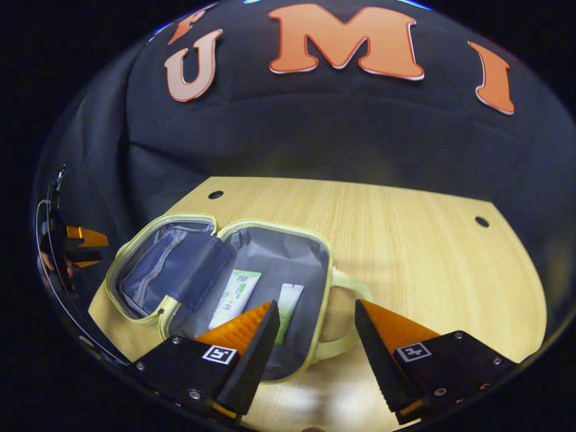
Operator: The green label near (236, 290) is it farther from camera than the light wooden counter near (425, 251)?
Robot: No.
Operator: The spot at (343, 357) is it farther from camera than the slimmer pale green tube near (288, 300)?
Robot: No.
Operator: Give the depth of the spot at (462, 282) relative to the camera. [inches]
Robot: Looks like 9.5 in.
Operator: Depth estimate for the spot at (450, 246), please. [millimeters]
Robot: I'd say 321 mm.
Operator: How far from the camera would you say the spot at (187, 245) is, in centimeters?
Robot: Estimated at 32.1 cm.
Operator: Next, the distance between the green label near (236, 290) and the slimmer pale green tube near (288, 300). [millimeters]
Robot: Looks like 84 mm.
